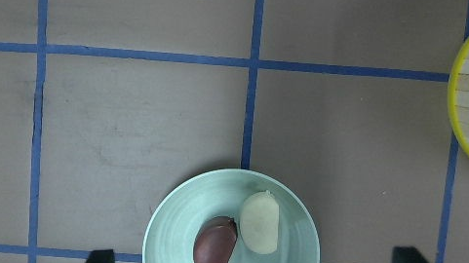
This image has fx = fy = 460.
The breadth of the cream bun at (261, 222) is about 4 cm.
From one end to the other, the cream bun at (261, 222) is roughly 7 cm.
Looking through the camera, the brown bun at (215, 247) is about 49 cm away.
The estimated depth of the cream bun at (261, 222) from the camera is 51 cm.
